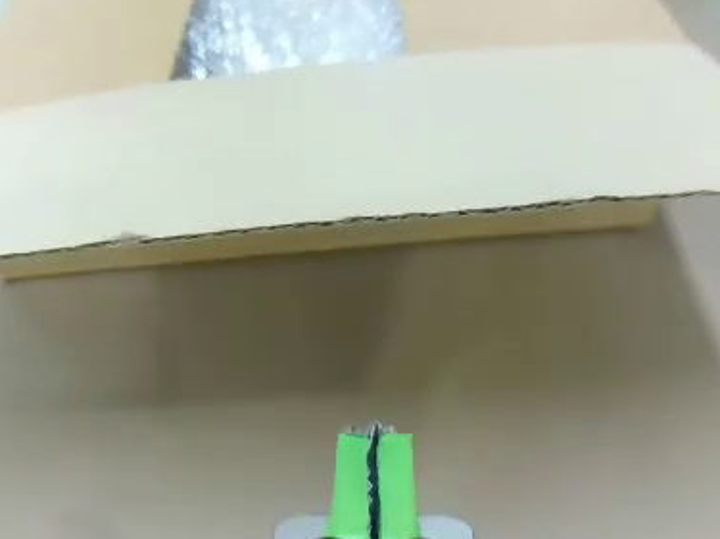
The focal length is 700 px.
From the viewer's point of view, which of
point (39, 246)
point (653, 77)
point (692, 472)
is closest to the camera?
point (39, 246)

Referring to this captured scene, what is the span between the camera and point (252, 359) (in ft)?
1.010

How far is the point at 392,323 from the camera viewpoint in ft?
1.036

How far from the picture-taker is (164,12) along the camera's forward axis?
312 mm

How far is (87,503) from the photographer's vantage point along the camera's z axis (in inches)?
10.38

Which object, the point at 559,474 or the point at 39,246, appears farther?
the point at 559,474

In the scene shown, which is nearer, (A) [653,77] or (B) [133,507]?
(A) [653,77]

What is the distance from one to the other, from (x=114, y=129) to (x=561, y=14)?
0.196 metres

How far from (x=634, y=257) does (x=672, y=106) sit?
0.142 metres

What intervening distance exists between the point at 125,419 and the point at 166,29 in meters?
0.178

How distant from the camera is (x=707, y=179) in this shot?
163 millimetres

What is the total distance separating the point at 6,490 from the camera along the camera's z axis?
0.267 meters

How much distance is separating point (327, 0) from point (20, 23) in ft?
0.540

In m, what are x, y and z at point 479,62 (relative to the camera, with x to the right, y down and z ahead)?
(0.043, -0.075, 0.242)

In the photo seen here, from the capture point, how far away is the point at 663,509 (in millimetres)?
247

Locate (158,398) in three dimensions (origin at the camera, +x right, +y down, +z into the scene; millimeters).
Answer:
(-89, 57, 297)

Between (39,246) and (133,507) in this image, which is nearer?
(39,246)

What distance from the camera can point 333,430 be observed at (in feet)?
0.925

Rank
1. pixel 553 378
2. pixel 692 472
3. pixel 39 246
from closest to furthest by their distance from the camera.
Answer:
pixel 39 246 → pixel 692 472 → pixel 553 378

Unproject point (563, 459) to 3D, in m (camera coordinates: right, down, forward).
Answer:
(0.082, 0.076, 0.266)

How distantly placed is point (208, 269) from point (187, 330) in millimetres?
37

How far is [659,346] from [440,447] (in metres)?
0.113

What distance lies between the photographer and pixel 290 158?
7.39 inches
